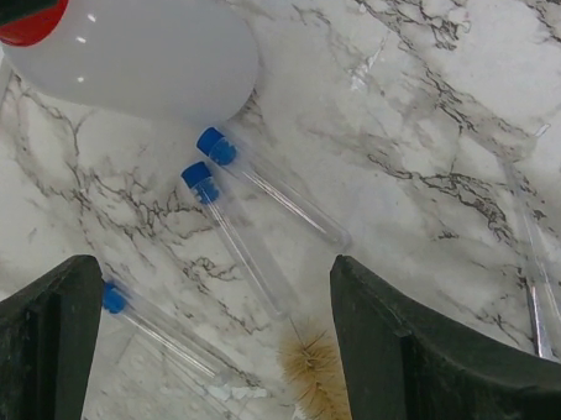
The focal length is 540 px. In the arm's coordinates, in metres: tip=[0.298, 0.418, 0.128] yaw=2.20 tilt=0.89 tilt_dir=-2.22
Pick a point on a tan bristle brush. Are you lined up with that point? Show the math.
Tan bristle brush: at (312, 366)
Where the gripper would land if lowered vertically: (301, 231)
Gap right in the image ≈ 0.005 m
Gap up in the image ≈ -0.064 m
Image right, in the arm's axes = (cos(yaw), sin(yaw)) = (cos(2.20), sin(2.20)) = (-0.589, 0.808)
Image up, in the arm's axes = (-sin(yaw), cos(yaw)) = (-0.808, -0.589)
Move = gap right × image right + gap up × image up = 0.005 × (-0.589, 0.808) + (-0.064) × (-0.808, -0.589) = (0.049, 0.042) m
Target = tip + move = (0.298, 0.418) + (0.049, 0.042) = (0.347, 0.460) m
Distance to move = √(0.049² + 0.042²) = 0.065 m
Lined up (within 0.02 m)? 0.065 ≥ 0.02, so no
